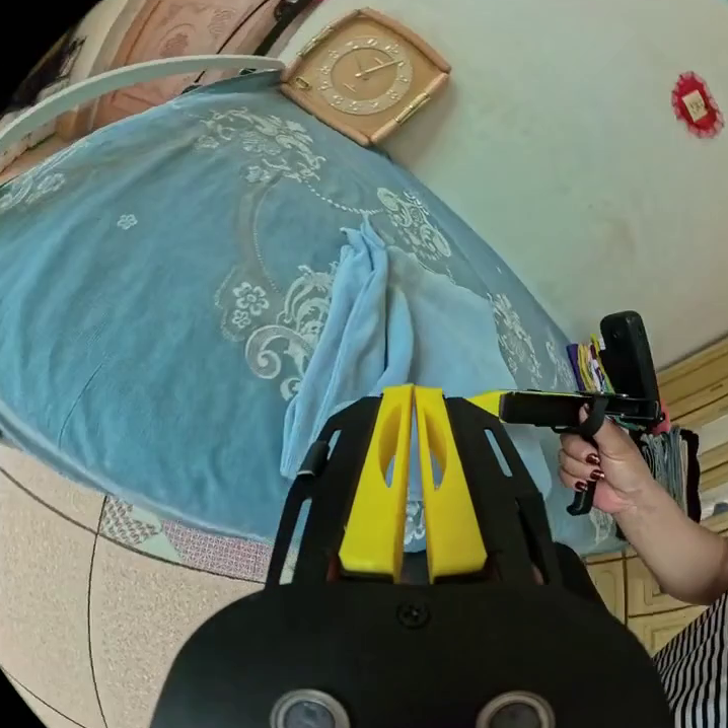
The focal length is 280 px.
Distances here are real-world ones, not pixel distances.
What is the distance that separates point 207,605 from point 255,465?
72.4 centimetres

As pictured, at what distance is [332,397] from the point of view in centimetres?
28.8

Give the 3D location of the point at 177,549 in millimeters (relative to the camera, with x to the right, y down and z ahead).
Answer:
(-530, 469, 581)

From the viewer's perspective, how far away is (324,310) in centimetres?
39.4

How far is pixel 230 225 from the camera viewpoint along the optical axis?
36.4 cm

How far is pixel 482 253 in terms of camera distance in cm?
98.8

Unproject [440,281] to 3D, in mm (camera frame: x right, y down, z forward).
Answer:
(161, -183, 592)

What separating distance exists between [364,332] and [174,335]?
0.214 metres

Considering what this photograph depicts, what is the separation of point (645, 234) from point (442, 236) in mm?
1073

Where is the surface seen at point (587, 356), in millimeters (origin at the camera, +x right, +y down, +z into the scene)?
(1134, -71, 1165)

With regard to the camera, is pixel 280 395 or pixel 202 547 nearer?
pixel 280 395

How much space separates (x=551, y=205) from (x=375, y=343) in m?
1.136

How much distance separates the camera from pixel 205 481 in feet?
0.714

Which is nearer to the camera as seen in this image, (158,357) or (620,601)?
(158,357)

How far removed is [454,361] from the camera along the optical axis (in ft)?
1.606

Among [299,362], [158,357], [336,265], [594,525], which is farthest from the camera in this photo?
[594,525]

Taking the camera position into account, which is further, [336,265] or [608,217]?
[608,217]

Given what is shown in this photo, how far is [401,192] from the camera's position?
2.618ft

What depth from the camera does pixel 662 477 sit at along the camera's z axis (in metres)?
0.666

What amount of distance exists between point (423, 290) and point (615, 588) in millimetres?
2260

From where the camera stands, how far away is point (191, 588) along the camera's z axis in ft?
1.805

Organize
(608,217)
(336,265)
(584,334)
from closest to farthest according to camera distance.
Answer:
(336,265) → (608,217) → (584,334)

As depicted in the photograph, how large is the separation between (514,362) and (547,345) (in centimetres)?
47.1
